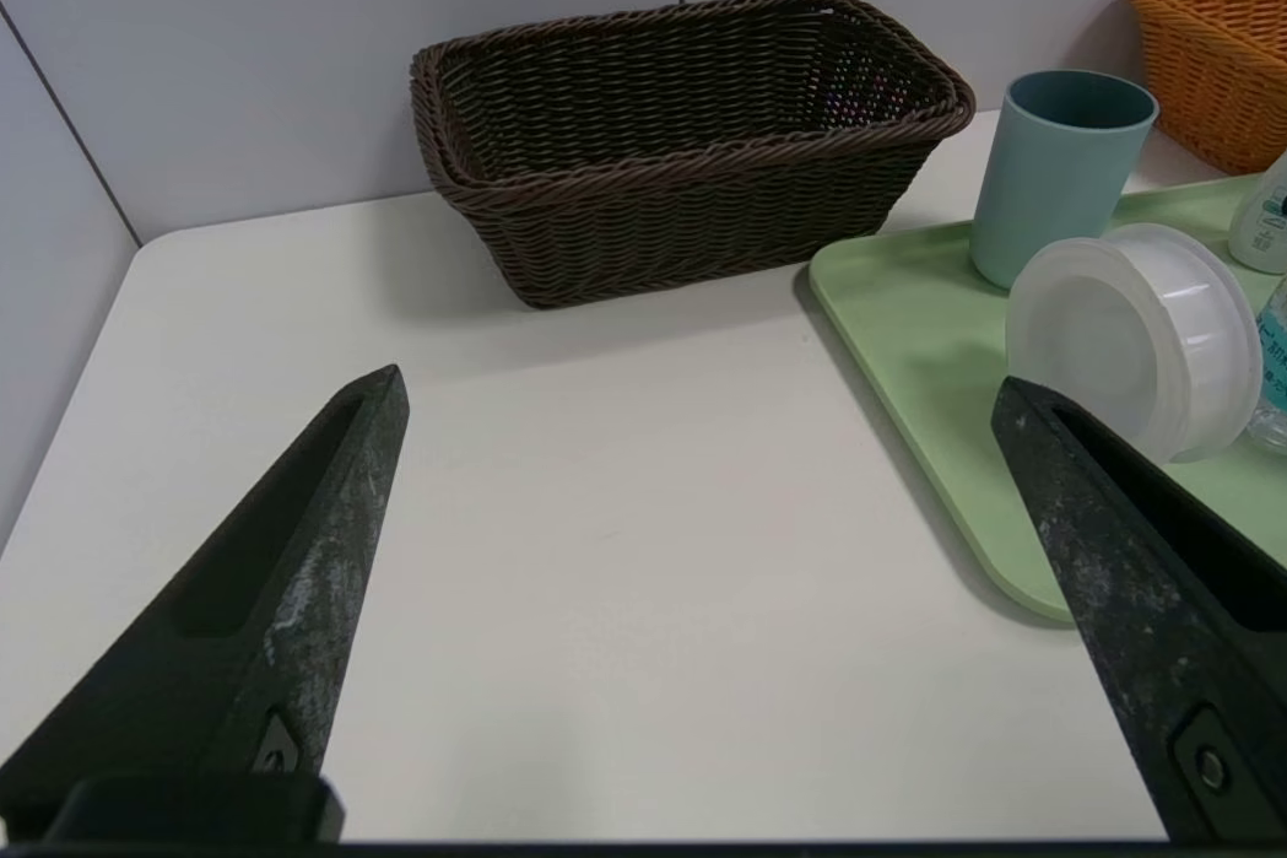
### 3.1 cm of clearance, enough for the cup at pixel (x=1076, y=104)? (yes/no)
No.

